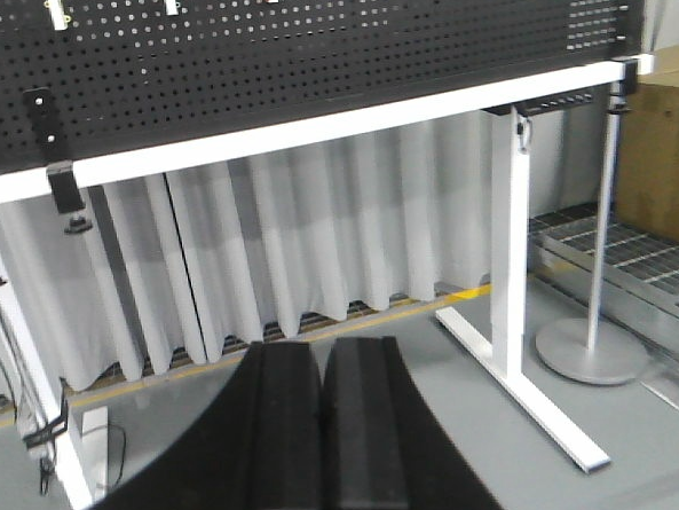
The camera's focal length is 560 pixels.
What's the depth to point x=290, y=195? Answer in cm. 156.6 cm
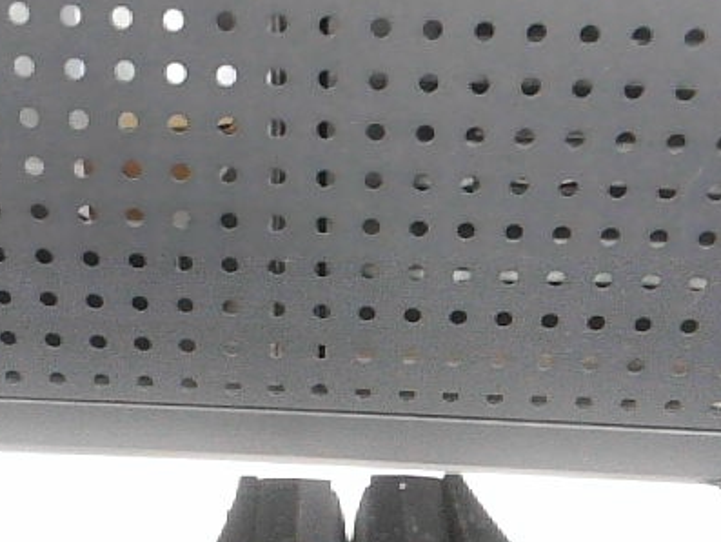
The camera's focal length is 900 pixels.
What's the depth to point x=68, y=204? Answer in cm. 30.2 cm
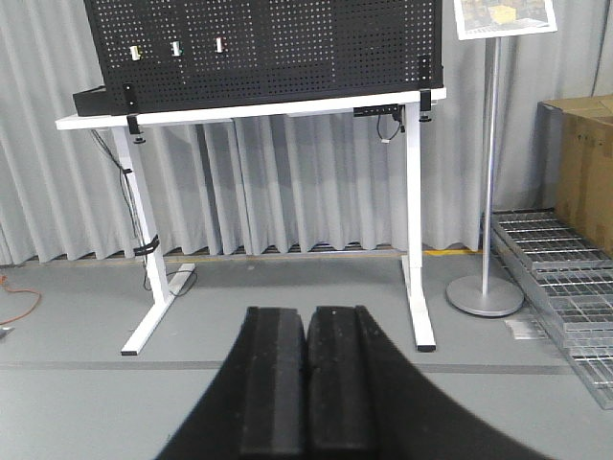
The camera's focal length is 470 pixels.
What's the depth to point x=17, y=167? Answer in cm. 229.2 cm
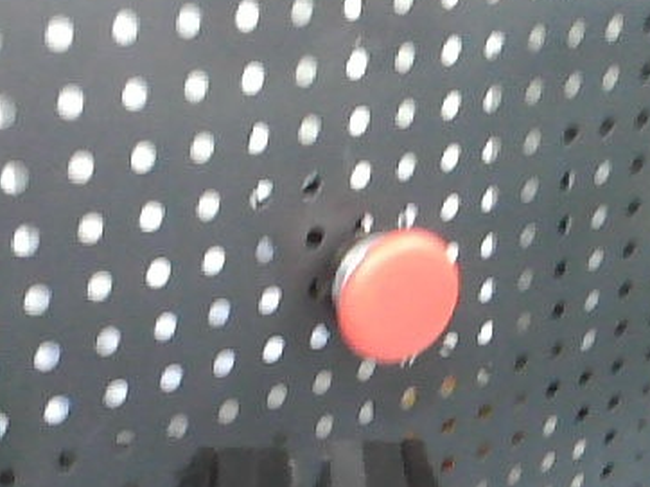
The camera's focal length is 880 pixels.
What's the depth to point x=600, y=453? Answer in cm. 34.7 cm
